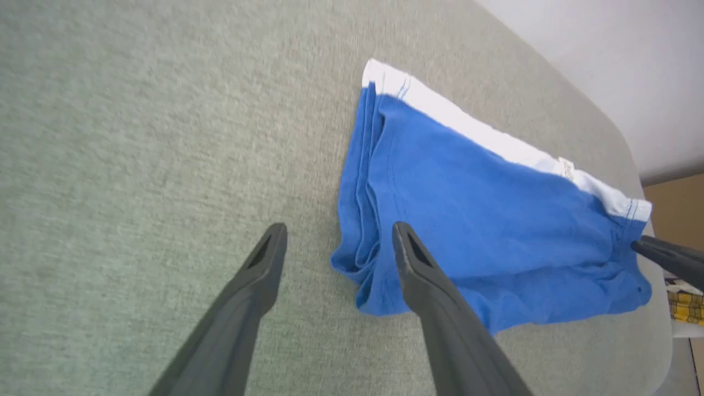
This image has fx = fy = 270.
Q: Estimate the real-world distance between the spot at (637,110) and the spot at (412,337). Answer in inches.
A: 33 in
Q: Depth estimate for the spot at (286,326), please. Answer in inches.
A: 6 in
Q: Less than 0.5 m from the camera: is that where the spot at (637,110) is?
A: no
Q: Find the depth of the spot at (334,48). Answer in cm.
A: 19 cm
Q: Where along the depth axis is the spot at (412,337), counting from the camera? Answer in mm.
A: 180 mm
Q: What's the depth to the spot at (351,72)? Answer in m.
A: 0.19 m
